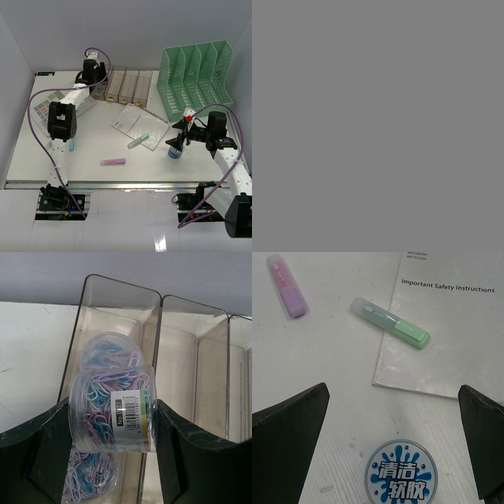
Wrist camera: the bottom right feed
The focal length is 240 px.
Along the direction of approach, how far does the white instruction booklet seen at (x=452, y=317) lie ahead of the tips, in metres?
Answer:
0.177 metres
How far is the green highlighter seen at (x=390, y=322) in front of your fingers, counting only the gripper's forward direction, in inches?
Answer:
6.3 inches
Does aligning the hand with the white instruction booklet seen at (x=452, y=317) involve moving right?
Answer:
yes
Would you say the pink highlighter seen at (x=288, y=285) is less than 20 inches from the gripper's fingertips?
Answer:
yes
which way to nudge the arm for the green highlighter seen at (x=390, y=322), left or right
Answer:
left
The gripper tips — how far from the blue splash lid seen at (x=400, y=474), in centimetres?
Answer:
9.8 centimetres
